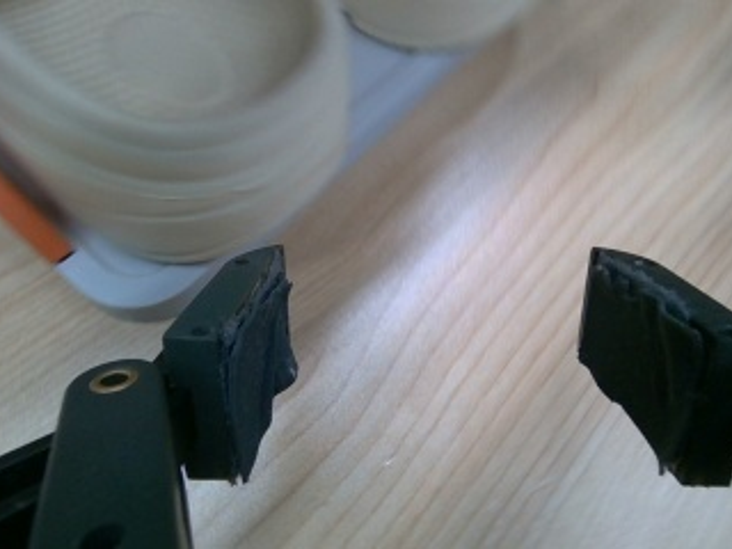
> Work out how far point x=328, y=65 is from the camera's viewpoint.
11.5 cm
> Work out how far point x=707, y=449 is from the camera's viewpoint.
7.1 cm
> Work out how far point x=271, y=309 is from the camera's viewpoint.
9.0 cm
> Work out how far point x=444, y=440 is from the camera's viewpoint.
14.0 cm
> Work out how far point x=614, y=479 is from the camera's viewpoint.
14.0 cm
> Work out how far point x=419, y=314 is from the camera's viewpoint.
15.5 cm
